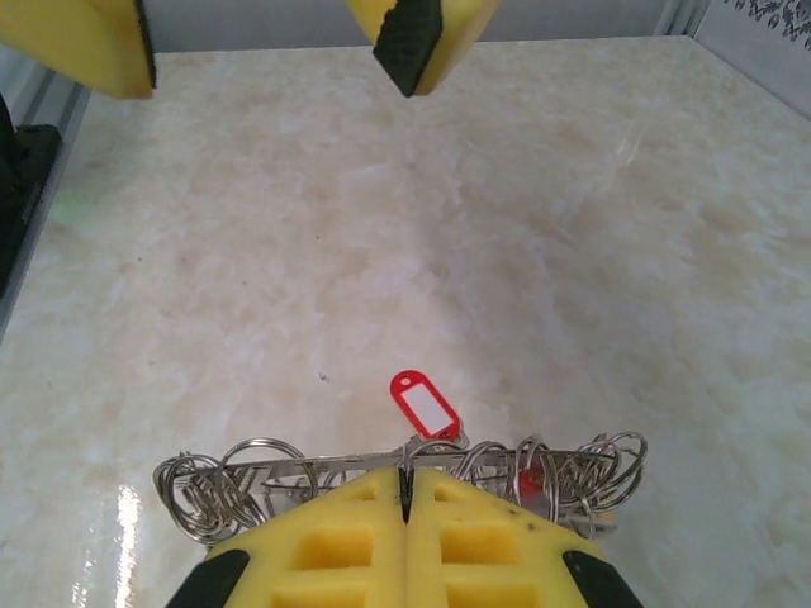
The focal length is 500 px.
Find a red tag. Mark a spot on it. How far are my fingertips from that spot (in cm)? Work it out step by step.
Where the fingertips would meet: pixel (409, 497), depth ≈ 9.3 cm
Red tag: pixel (435, 421), depth ≈ 26.0 cm
Ahead = object depth - fingertip depth = 26.0 - 9.3 = 16.7 cm
Right of the fingertips ≈ 1.5 cm
Down from the fingertips ≈ 2.3 cm
Distance = √(ahead² + right² + down²) = √(16.7² + 1.5² + 2.3²) = 16.9 cm
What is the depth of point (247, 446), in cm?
23.8
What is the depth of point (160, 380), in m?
0.270
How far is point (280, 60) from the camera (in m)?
0.532
